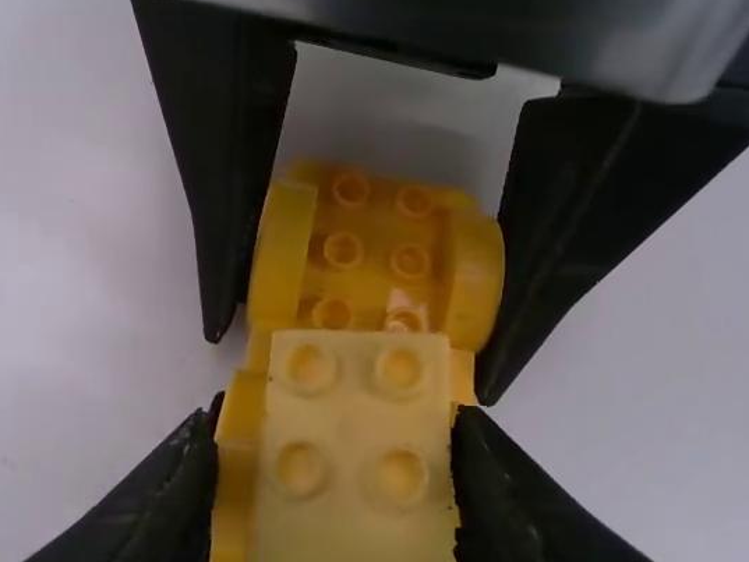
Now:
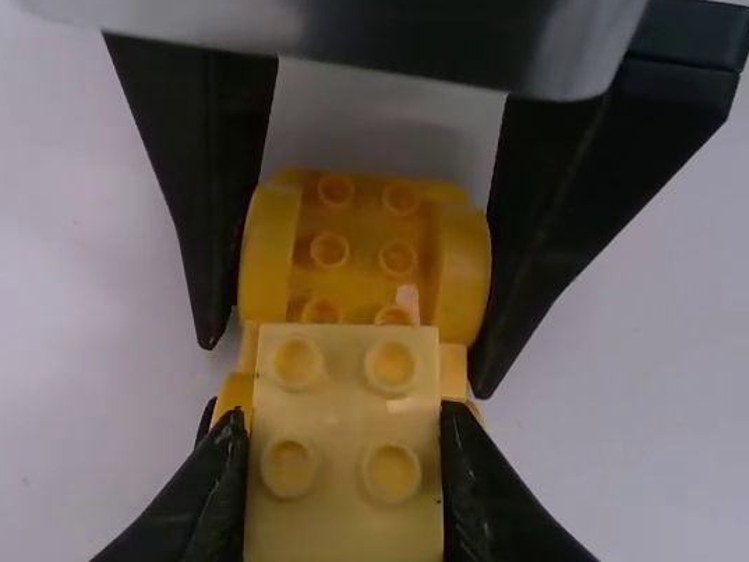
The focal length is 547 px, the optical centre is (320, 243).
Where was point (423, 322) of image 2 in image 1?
[432, 328]
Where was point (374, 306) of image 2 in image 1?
[385, 307]
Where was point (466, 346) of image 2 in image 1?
[474, 353]
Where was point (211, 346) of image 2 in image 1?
[216, 340]
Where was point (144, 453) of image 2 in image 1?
[143, 446]
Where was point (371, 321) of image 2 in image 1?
[382, 323]
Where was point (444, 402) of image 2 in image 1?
[462, 407]
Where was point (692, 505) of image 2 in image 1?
[684, 519]
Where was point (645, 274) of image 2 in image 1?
[647, 289]
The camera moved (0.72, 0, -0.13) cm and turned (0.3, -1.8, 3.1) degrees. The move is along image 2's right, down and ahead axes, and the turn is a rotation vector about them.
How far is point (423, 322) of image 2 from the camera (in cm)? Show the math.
In image 1: (432, 328)
Lens distortion: small
With the camera's turn undone = (432, 328) rotated by (-0.3, 1.8, -3.1) degrees = (455, 325)
Parallax in x = 455 − 423 = 32 px
Pixels from centre = 455 − 320 = 135 px
Depth = (focal length × move right − pixels from centre × move ahead) / parallax = (547 × 0.72 − 135 × (-0.13)) / 32 = (393.84 − (-17.55)) / 32 = 411.39 / 32 = 12.9 cm
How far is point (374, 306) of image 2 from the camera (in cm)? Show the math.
In image 1: (385, 307)
Lens distortion: small
With the camera's turn undone = (385, 307) rotated by (-0.3, 1.8, -3.1) degrees = (406, 306)
Parallax in x = 406 − 374 = 32 px
Pixels from centre = 406 − 320 = 86 px
Depth = (focal length × move right − pixels from centre × move ahead) / parallax = (547 × 0.72 − 86 × (-0.13)) / 32 = (393.84 − (-11.18)) / 32 = 405.02 / 32 = 12.7 cm
